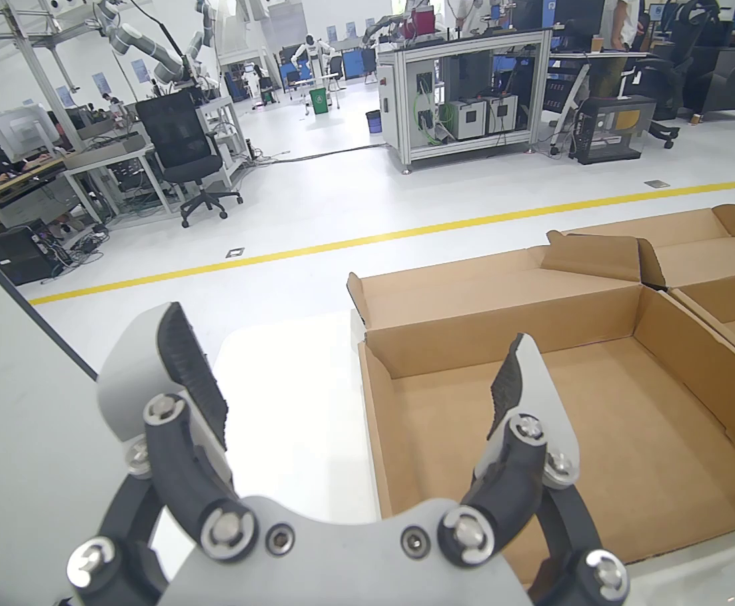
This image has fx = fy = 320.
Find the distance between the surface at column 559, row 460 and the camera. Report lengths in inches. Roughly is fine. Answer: Approx. 3 in
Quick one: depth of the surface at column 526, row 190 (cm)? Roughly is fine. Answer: Approx. 236 cm
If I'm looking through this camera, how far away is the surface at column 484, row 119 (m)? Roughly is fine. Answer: Approx. 2.86 m
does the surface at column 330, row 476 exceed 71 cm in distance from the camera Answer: No
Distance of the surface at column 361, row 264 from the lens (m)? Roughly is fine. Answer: Approx. 1.89 m
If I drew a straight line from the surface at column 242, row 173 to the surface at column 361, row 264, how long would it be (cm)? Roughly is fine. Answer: Approx. 264 cm
